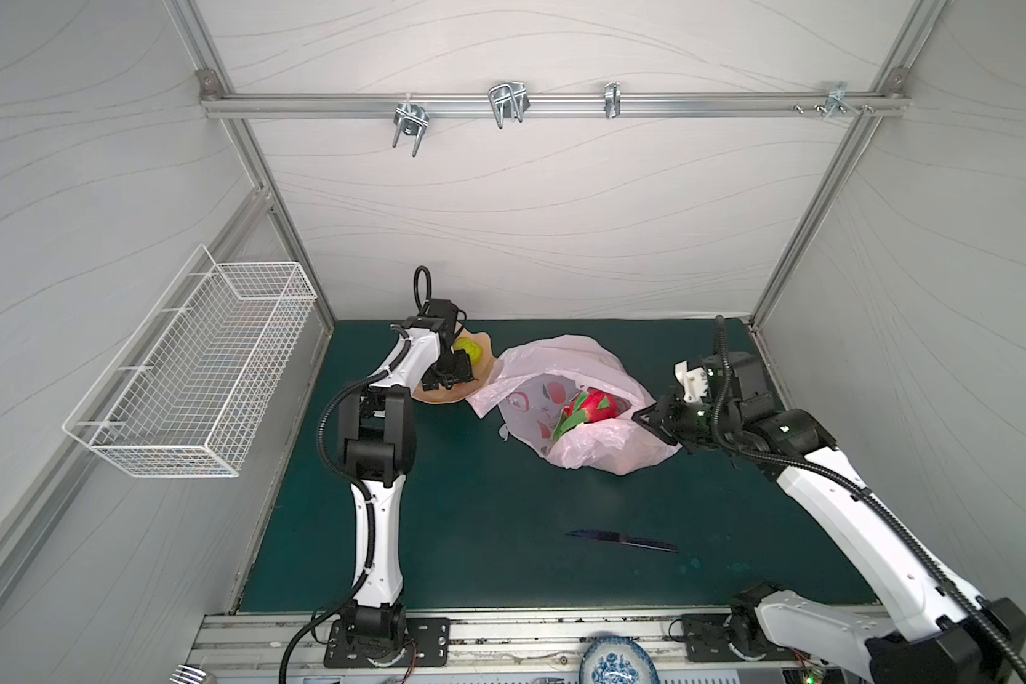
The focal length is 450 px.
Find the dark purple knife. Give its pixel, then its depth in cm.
(606, 535), 87.3 cm
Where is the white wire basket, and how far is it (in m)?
(238, 325), 0.787 m
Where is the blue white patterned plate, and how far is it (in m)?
(620, 680), 0.712 m
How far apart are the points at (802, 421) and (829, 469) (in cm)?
6.4
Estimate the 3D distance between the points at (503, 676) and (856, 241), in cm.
105.7
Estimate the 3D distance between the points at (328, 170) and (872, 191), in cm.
110.4
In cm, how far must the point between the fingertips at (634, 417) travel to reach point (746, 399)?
22.2
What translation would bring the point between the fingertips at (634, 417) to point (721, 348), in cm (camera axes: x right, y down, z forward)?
6.6, -11.1, -18.9
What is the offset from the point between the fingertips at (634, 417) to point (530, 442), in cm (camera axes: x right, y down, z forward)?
-17.6, 6.9, 14.6
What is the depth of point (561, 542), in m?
0.88
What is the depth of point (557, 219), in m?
1.02
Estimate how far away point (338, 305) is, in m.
1.23
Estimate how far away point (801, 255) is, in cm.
108.9
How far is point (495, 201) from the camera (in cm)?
98.5
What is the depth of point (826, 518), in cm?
48.6
